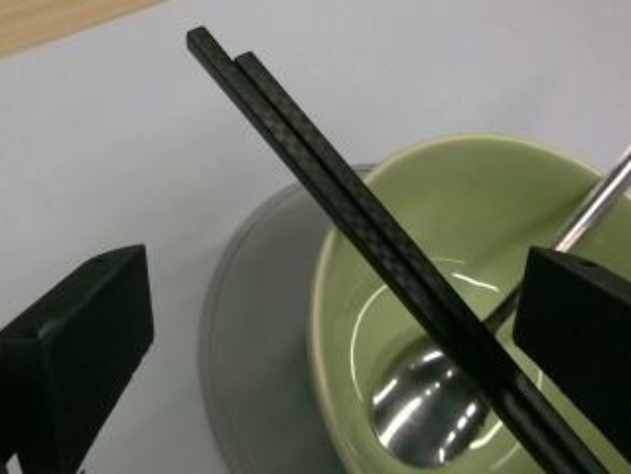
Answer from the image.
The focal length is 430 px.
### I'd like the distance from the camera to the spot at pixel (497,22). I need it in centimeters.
26.8

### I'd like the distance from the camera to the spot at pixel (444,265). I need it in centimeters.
17.2

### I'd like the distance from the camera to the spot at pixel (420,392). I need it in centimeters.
13.7

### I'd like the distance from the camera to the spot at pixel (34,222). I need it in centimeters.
16.1

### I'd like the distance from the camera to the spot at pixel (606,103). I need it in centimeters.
26.0

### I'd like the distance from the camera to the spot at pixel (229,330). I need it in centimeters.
15.8

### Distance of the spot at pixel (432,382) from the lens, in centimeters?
13.8

